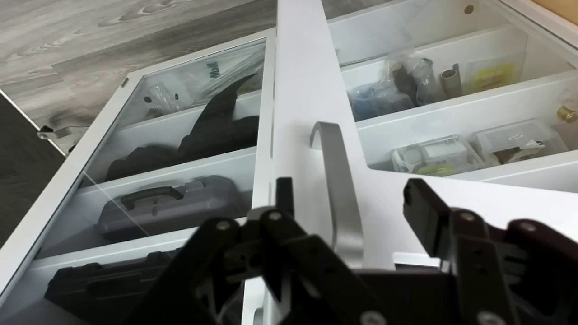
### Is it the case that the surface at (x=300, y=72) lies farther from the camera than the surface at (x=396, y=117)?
no

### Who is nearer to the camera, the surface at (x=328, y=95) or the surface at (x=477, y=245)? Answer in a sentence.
Of the surface at (x=328, y=95) and the surface at (x=477, y=245), the camera is closer to the surface at (x=477, y=245).

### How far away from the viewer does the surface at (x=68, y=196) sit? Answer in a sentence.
Measured from the camera, the surface at (x=68, y=196) is 77.5 centimeters away.

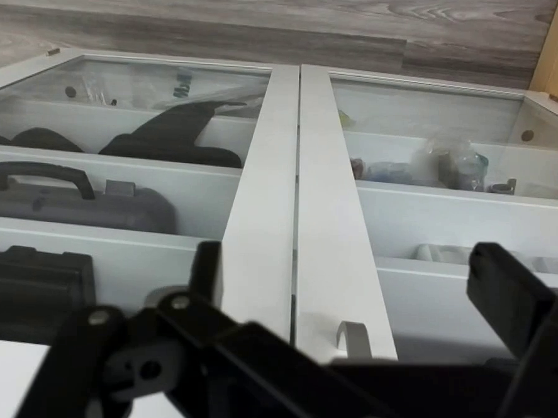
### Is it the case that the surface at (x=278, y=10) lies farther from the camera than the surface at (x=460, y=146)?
yes

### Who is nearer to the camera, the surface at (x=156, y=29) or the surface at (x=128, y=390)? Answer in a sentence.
Of the surface at (x=156, y=29) and the surface at (x=128, y=390), the camera is closer to the surface at (x=128, y=390).

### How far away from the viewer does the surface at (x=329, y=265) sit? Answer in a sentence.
Measured from the camera, the surface at (x=329, y=265) is 38.7 centimeters away.

